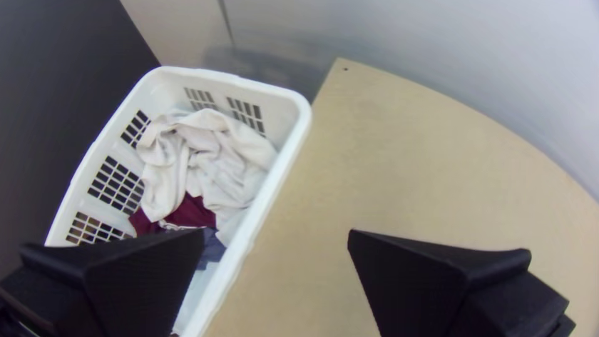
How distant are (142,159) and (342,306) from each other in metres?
0.533

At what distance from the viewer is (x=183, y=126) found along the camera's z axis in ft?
1.539

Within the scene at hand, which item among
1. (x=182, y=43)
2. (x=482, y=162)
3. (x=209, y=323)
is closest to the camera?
(x=209, y=323)

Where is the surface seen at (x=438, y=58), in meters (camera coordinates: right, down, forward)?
(0.306, -0.235, 0.435)

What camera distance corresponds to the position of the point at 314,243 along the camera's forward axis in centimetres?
29.2

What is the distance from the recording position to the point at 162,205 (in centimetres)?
48.8

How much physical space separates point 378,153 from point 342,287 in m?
0.185

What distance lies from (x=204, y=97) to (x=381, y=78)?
35.1 cm

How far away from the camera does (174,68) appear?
45.2 cm

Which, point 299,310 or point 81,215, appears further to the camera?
point 81,215

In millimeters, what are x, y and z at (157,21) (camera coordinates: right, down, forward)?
(-536, -584, 713)

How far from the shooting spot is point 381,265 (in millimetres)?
82

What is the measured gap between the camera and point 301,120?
354 mm

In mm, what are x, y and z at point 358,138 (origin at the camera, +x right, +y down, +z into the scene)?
(86, -44, 350)

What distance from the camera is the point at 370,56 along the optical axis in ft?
1.721

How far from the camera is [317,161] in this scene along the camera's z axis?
33.9 cm

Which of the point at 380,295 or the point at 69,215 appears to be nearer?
the point at 380,295

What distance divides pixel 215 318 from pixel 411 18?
0.605 metres

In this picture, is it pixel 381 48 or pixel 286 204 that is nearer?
pixel 286 204

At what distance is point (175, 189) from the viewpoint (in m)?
0.488

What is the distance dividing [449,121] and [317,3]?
1.208 feet

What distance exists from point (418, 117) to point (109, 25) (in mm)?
1123

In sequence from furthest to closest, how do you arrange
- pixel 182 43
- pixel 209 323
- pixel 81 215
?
pixel 182 43 > pixel 81 215 > pixel 209 323
